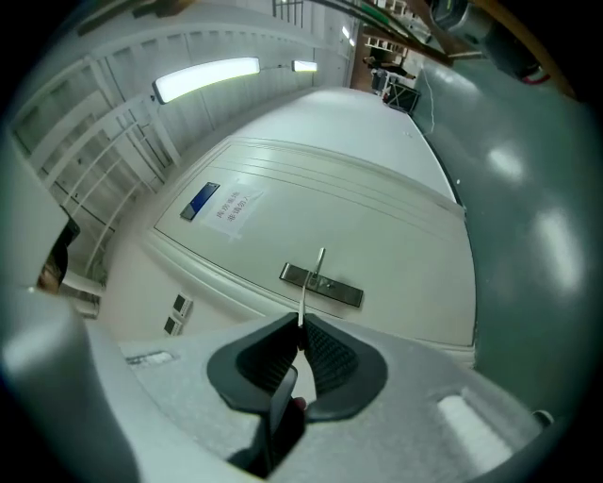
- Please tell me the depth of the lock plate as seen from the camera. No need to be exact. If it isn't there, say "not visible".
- 533 mm
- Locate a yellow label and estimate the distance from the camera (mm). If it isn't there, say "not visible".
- not visible
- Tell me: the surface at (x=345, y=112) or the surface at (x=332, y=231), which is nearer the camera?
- The surface at (x=332, y=231)
